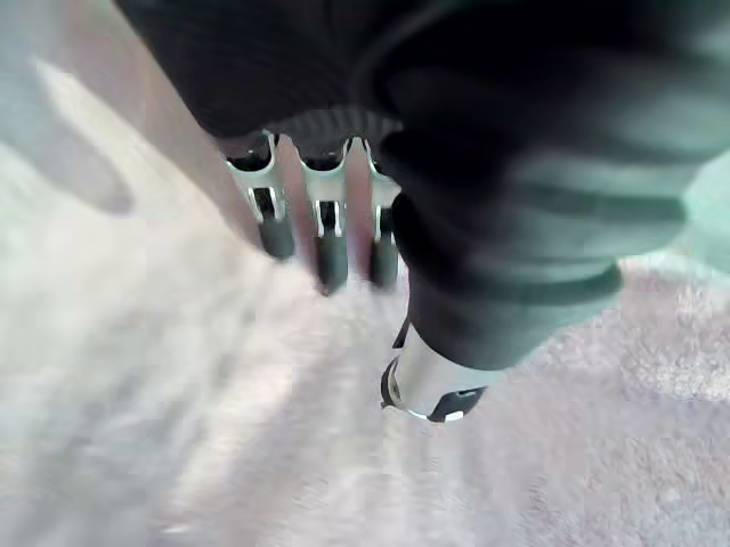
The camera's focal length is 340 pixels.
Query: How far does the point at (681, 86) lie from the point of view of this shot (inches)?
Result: 1.9 in or so.
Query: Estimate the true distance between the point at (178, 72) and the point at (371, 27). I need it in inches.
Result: About 2.0 in, straight-line.
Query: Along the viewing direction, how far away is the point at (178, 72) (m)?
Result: Its depth is about 0.084 m.
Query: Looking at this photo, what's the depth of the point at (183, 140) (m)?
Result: 0.135 m from the camera.
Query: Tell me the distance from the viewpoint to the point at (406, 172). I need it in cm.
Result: Approximately 7.4 cm.
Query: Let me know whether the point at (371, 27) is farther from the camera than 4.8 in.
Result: No.
